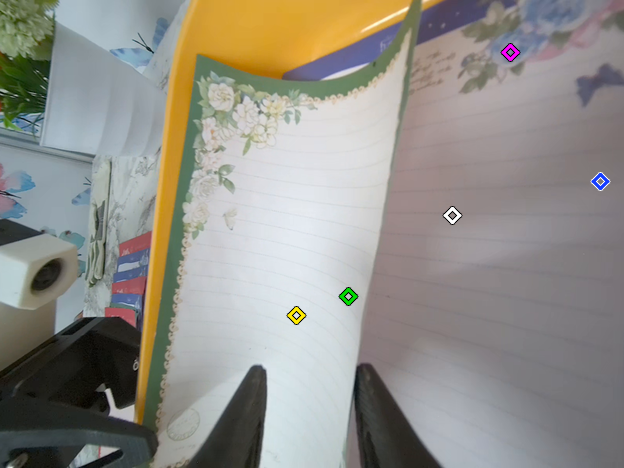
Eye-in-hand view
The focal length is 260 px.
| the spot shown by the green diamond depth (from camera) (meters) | 0.136 |
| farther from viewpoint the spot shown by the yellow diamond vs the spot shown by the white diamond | spot shown by the yellow diamond |
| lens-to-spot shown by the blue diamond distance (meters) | 0.081 |
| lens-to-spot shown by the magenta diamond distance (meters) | 0.098 |
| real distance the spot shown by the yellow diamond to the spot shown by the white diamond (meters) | 0.094 |
